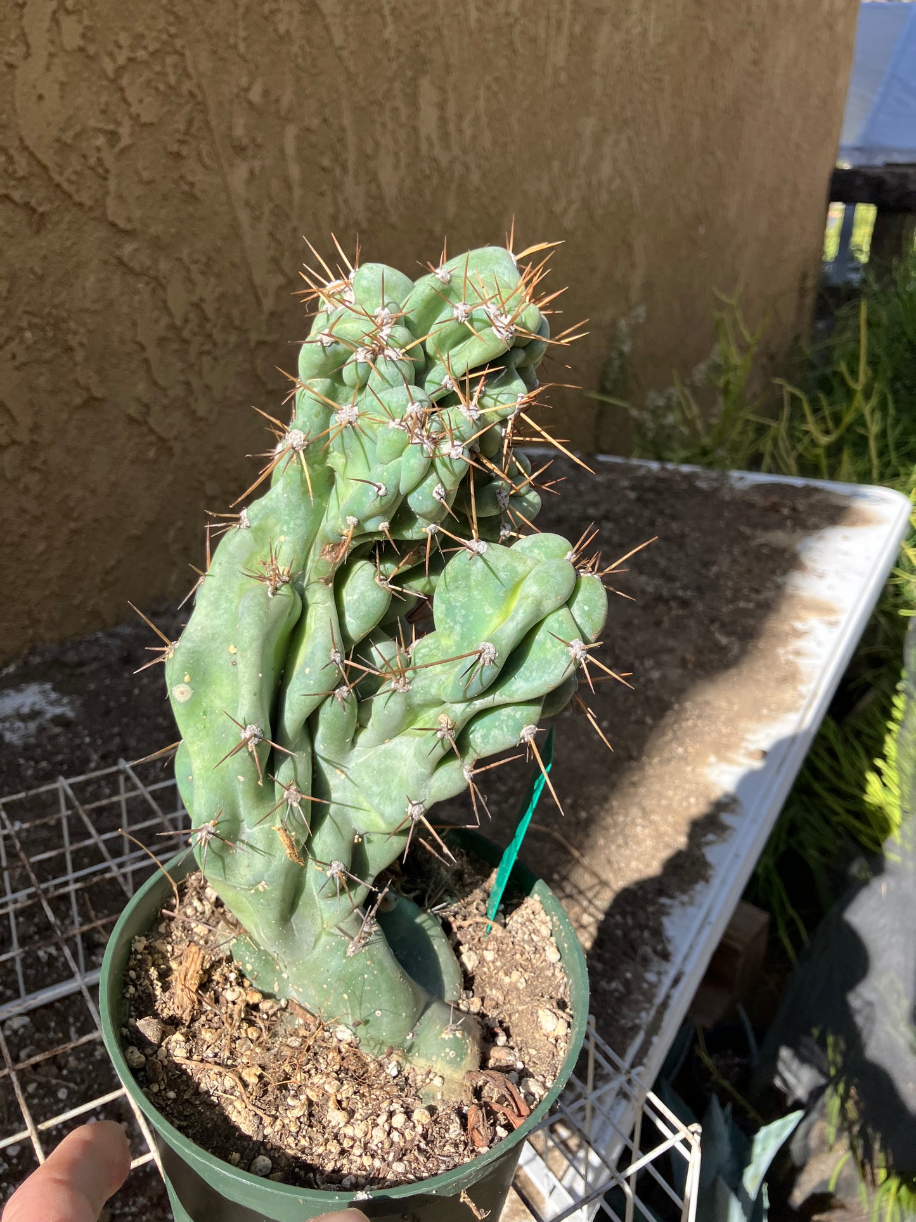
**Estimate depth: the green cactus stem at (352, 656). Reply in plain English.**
The range from the camera to the green cactus stem at (352, 656) is 37.6 centimetres.

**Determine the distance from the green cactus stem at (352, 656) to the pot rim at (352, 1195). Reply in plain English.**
The Euclidean distance from the green cactus stem at (352, 656) to the pot rim at (352, 1195) measures 15.4 centimetres.

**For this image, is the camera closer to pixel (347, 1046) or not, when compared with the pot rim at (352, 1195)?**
Nope.

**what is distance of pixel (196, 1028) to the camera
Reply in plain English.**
Pixel (196, 1028) has a depth from the camera of 39.6 centimetres.

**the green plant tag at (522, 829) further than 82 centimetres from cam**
Nope.

